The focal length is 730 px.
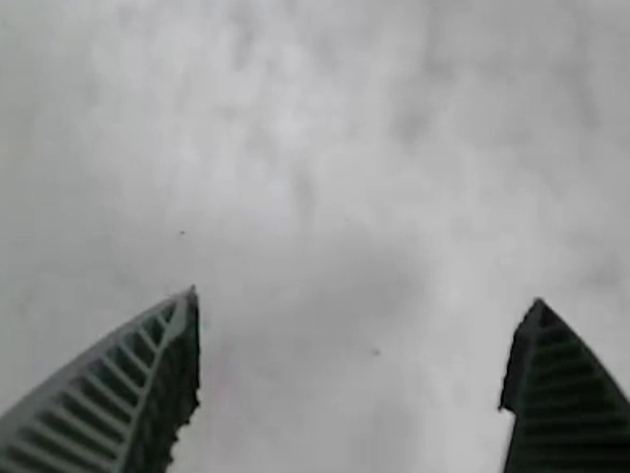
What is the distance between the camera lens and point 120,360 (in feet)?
0.35

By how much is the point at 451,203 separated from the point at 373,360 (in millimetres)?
37

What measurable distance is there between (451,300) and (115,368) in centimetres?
7.7

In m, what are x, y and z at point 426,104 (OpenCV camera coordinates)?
(0.024, -0.029, 0.160)

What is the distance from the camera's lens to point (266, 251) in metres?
0.16

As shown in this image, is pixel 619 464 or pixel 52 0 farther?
pixel 52 0

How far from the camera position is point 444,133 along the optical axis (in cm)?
15.9

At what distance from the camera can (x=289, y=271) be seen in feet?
0.53

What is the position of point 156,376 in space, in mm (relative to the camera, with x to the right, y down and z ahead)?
(-22, 20, 103)

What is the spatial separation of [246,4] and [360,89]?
0.04 meters

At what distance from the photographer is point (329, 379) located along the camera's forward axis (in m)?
0.16

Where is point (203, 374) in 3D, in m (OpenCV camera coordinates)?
(-0.025, 0.030, 0.162)

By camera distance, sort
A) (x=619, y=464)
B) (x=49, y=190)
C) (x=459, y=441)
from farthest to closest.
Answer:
(x=49, y=190) > (x=459, y=441) > (x=619, y=464)

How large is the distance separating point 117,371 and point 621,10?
12.4 cm

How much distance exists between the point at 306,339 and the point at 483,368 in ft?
0.12

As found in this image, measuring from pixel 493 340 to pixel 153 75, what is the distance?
97 mm

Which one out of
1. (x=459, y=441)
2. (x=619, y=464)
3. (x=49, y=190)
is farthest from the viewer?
(x=49, y=190)

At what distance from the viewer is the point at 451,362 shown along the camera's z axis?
15.4cm

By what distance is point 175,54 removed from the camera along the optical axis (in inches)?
6.77

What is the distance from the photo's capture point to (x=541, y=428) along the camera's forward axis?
0.10 m

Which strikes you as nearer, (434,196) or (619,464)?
(619,464)

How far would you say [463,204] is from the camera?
0.16 metres

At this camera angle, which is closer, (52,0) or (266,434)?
(266,434)
